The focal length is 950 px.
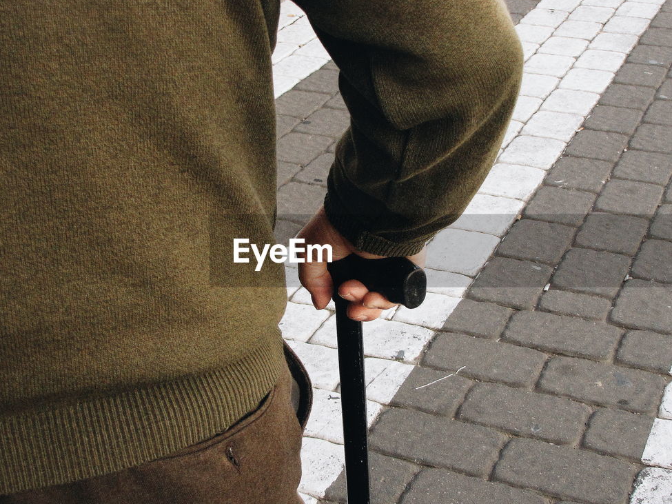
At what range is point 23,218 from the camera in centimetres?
117

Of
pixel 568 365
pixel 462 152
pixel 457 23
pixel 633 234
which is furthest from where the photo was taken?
pixel 633 234

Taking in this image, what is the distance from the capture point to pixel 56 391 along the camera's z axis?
125 centimetres

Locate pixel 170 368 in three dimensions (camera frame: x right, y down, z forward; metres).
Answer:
(-0.23, 0.16, 1.30)

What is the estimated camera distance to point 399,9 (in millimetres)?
1284

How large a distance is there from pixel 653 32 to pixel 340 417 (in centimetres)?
452

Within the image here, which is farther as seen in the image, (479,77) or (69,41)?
(479,77)

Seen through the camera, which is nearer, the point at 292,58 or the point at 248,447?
the point at 248,447

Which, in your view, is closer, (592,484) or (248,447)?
(248,447)

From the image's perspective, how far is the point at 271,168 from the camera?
1.46m

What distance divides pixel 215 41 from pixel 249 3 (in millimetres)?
71

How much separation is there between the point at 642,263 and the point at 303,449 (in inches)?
71.4

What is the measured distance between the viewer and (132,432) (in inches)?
51.2

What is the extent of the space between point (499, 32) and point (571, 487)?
6.59 ft

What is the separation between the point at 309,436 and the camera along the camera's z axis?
10.9 ft

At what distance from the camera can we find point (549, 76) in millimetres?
6099

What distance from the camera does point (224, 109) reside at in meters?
1.29

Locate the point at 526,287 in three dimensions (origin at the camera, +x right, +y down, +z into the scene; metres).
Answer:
(0.81, 0.15, 4.05)

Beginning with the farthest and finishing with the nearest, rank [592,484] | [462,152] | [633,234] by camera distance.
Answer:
[633,234] > [592,484] > [462,152]

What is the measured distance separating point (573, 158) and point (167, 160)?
415cm

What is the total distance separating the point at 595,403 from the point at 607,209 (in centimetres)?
147

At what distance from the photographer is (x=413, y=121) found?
4.76 feet

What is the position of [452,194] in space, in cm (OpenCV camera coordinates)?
(20, -10, 164)
